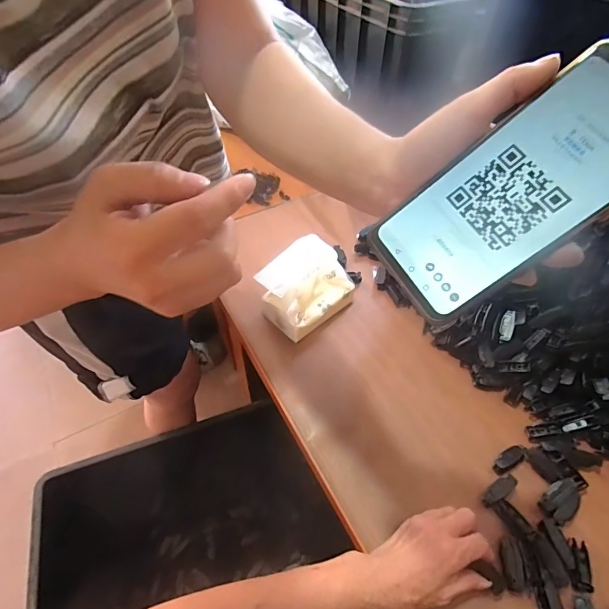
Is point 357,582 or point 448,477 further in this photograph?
point 448,477

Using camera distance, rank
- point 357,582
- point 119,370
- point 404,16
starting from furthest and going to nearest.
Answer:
point 404,16, point 119,370, point 357,582

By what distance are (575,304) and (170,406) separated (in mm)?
686

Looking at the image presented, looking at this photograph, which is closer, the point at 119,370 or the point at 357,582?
the point at 357,582

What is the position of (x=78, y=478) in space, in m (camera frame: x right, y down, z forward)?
(-0.508, 0.391, 0.881)

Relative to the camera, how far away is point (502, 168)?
8.95 inches

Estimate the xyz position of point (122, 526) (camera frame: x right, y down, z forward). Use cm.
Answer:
(-42.2, 51.5, 90.9)

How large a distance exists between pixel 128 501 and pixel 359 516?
0.709 metres

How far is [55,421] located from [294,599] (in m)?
1.104

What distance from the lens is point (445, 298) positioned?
9.20 inches

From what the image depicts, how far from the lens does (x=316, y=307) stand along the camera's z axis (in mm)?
615

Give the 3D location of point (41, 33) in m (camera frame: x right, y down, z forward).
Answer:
(-0.177, -0.182, 0.263)

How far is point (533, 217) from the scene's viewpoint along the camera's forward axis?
21.7 cm

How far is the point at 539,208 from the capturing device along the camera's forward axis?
217 millimetres

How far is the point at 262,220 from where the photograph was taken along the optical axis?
2.752 feet

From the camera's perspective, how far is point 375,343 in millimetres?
623

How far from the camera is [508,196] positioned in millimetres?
224

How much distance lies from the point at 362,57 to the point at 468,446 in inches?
34.83

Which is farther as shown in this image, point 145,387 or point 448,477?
point 145,387

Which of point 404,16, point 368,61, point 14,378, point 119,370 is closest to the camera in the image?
point 119,370

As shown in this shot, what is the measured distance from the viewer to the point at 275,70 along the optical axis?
0.318m

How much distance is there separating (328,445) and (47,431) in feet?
3.434

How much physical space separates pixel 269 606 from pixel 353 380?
11.61 inches
